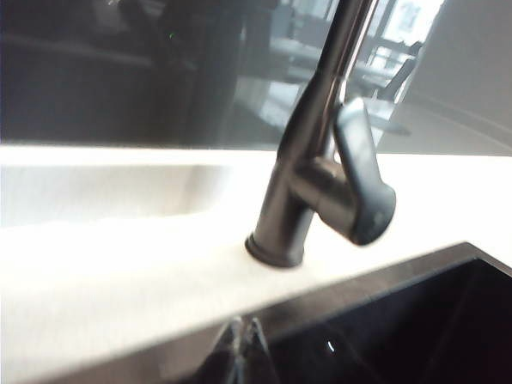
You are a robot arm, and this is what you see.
fingertips to the faucet, forward component along the approach axis only?

137 mm.

How far left or right should I steer the arm to line up with the dark basin near (468,324)?

206 mm right.

From the wrist camera view, is the faucet on the gripper's left side?

No.

Along the gripper's forward direction, how far do the fingertips have left to the dark basin near (468,324)?

229 mm.

